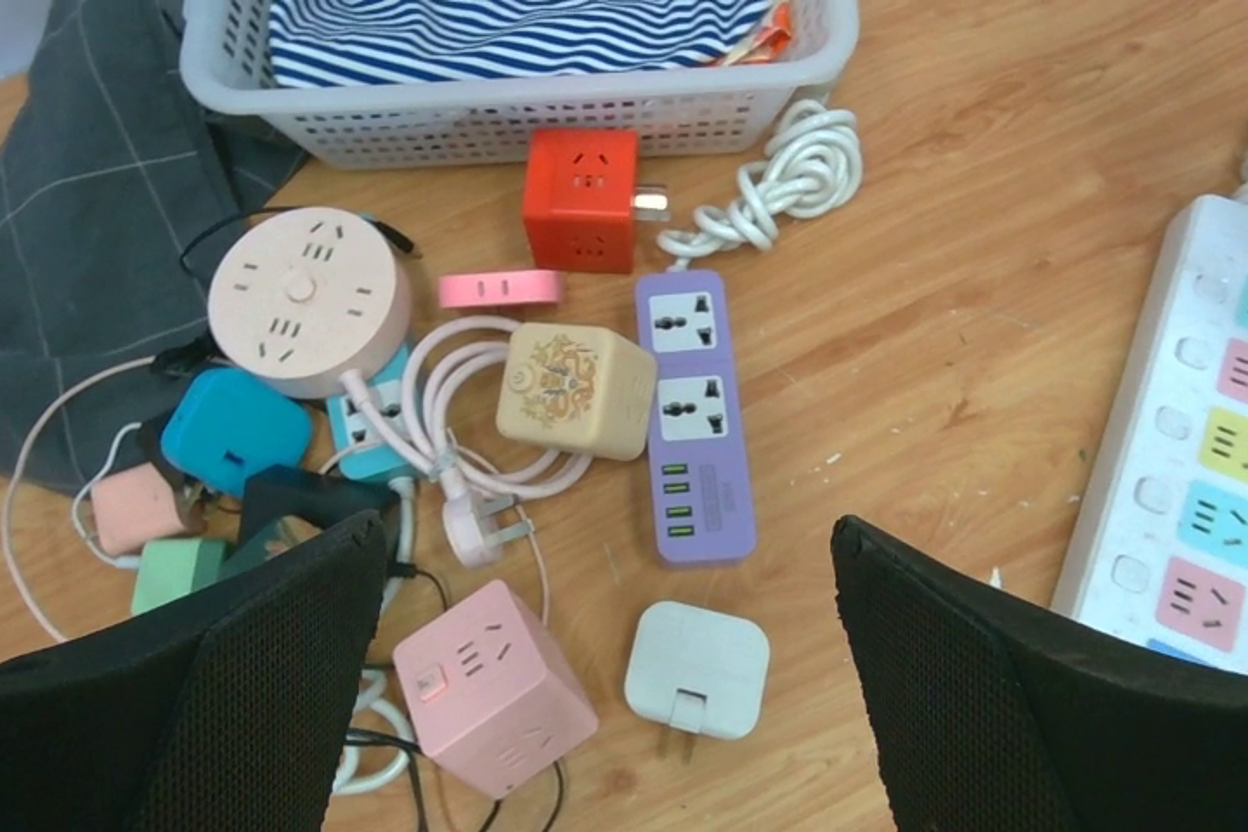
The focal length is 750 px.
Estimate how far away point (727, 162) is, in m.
0.467
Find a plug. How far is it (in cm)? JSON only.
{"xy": [586, 203], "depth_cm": 39.5}
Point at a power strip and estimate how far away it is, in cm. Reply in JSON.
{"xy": [699, 446], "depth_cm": 37.9}
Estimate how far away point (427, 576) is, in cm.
38.1
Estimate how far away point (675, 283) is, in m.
0.409
